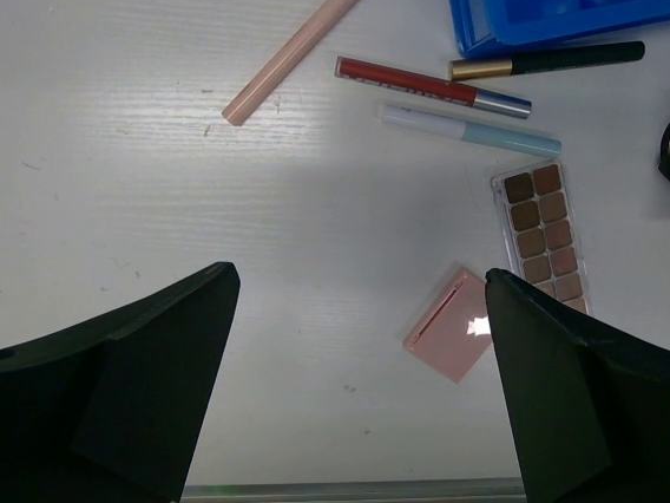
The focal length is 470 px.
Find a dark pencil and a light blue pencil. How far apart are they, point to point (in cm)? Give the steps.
Dark pencil: pixel (550, 59), depth ≈ 30.1 cm
Light blue pencil: pixel (470, 130), depth ≈ 31.3 cm
Gap across the image ≈ 6.7 cm
Depth gap = 31.3 − 30.1 = 1.2 cm
Straight-line distance = √(gap across the image² + depth gap²) = √(6.7² + 1.2²) = 6.8 cm
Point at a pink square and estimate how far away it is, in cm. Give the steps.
Position in the image: (451, 324)
Opposite edges: (430, 304), (488, 347)
Apparent size = √((488 − 430)² + (347 − 304)²) = 72 px
Physical size ≈ 5.5 cm
Depth = focal length × physical size / apparent size = 470 × 5.5 / 72 = 35.9 cm
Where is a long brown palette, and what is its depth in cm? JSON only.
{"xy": [545, 237], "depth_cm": 33.3}
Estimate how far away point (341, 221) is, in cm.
32.2
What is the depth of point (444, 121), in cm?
30.9
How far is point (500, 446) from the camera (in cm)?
36.9
